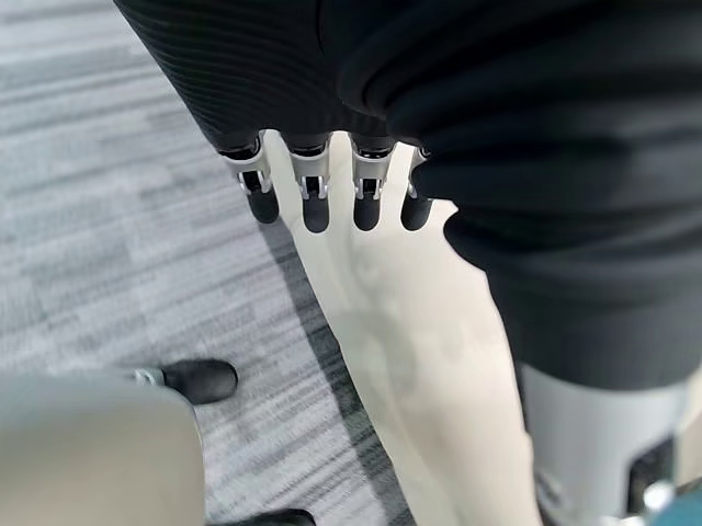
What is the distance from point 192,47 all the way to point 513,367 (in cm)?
9.2

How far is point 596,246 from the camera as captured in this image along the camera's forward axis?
5.0cm

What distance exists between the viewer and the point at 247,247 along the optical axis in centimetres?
58.4

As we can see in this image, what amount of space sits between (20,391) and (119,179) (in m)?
0.479

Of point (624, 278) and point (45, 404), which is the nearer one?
point (624, 278)

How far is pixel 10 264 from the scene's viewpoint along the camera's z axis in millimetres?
495

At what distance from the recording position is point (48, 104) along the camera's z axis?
54.6cm

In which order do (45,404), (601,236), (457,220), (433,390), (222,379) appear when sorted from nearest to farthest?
(601,236) → (457,220) → (45,404) → (433,390) → (222,379)

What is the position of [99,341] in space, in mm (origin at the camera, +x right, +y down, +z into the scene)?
(-381, 86, 506)

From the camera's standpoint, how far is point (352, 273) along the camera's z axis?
1.266ft

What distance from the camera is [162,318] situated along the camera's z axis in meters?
0.533

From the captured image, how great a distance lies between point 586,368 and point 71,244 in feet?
2.176

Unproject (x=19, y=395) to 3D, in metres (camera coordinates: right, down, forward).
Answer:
(-0.176, 0.059, 0.177)

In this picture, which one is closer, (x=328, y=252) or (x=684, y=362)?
(x=684, y=362)

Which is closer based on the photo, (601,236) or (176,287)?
(601,236)

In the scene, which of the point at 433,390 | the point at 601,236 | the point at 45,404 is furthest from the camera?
the point at 433,390

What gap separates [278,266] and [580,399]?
1.841 ft

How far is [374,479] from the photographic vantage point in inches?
22.79

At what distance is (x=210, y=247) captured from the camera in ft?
1.866

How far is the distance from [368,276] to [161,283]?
361mm

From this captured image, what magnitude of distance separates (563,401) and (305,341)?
54.1 cm

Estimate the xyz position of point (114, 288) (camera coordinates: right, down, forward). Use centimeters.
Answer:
(-37.1, 0.9, 52.4)

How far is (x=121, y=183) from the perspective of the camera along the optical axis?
553 mm
